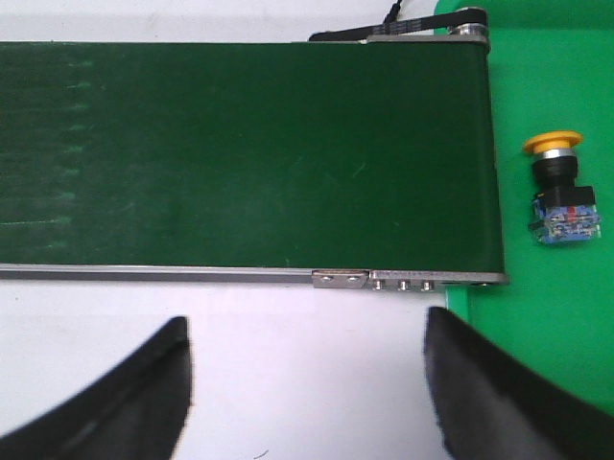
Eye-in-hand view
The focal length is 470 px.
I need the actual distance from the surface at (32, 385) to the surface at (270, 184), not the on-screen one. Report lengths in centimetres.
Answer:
approx. 21.4 cm
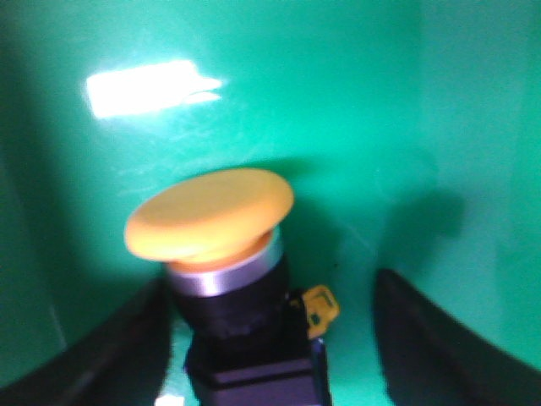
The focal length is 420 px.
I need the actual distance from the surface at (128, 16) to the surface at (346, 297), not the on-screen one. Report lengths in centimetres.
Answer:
approx. 9.9 cm
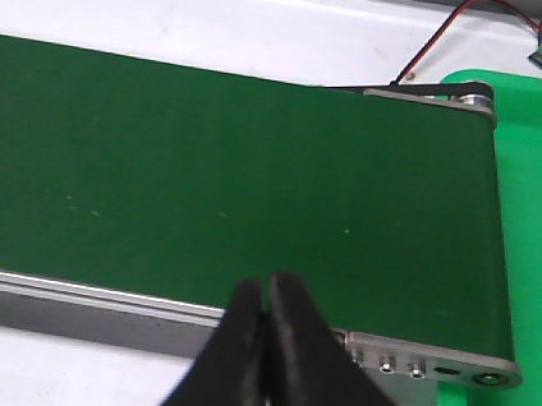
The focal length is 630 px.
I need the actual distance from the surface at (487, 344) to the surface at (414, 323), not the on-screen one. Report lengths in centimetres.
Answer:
approx. 3.3 cm
